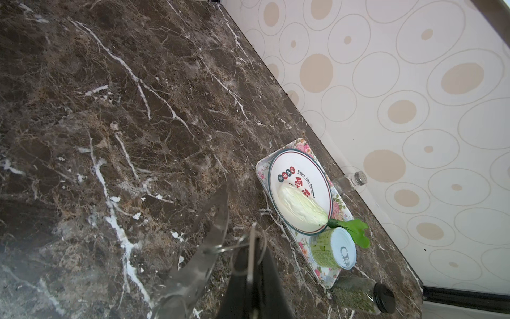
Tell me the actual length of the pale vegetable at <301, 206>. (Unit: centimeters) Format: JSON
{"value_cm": 12.6}
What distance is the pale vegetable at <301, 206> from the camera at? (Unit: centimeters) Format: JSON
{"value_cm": 37.5}
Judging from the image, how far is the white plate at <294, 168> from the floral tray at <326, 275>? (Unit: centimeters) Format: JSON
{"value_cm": 23.5}
